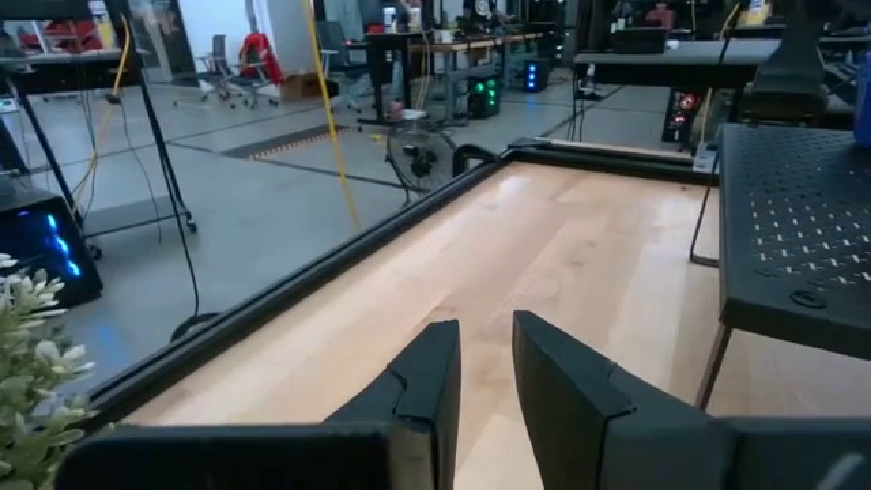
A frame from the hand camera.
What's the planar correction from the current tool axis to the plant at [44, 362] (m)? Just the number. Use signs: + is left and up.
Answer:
(0.133, -0.024)
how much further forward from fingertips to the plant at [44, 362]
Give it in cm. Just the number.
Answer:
1.8
